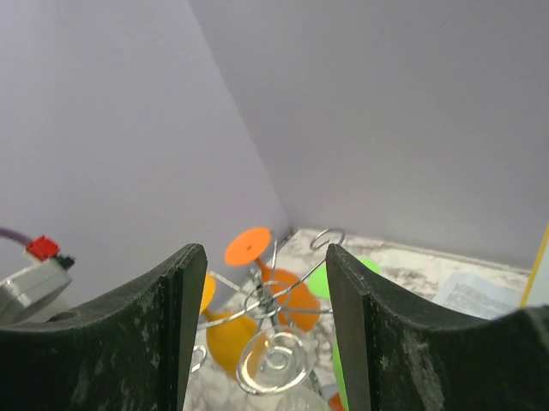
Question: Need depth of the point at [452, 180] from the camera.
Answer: approx. 66.2 centimetres

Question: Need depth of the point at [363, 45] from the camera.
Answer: approx. 60.1 centimetres

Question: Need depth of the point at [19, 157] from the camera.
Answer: approx. 60.9 centimetres

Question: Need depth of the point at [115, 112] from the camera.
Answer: approx. 71.7 centimetres

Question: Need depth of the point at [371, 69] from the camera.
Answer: approx. 62.0 centimetres

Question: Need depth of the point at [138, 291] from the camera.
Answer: approx. 9.0 centimetres

